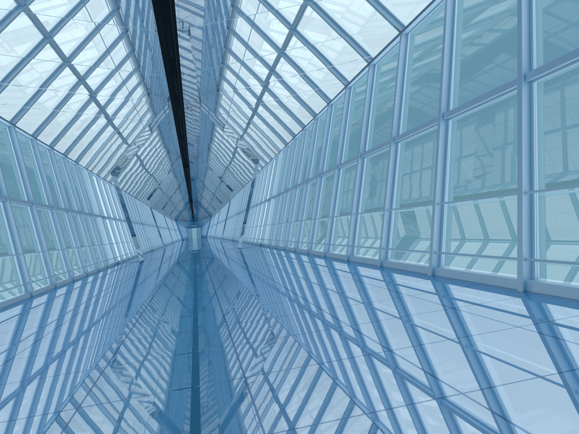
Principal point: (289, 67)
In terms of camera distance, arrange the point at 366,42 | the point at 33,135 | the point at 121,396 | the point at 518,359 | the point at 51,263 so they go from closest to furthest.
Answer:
the point at 518,359 → the point at 121,396 → the point at 366,42 → the point at 51,263 → the point at 33,135

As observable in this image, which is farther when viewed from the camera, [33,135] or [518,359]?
[33,135]

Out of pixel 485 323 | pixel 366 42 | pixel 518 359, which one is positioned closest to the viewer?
pixel 518 359

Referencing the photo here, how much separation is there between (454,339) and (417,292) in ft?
7.19

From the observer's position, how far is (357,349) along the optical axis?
343cm

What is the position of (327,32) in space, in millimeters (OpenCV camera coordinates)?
(674, -635, 8583)

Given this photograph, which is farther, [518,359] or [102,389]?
[102,389]

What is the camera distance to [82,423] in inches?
103

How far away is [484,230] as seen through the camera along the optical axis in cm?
3571

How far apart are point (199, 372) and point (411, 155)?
104ft

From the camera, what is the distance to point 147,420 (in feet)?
8.41

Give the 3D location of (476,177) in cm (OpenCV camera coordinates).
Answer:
(1460, 856, 3728)

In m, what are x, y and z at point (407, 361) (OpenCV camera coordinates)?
(0.74, 1.86, 3.02)

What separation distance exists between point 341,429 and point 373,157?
95.0 ft

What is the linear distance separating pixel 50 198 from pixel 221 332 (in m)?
12.7

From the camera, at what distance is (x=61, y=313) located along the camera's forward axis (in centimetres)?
725

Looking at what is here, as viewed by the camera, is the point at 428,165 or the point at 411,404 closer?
the point at 411,404

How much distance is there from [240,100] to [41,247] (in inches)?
275

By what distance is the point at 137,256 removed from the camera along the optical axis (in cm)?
2267

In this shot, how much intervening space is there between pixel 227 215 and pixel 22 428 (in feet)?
135

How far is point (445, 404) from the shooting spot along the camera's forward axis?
230cm

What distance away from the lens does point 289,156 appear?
35.8 m

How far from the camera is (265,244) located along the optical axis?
22.9 metres
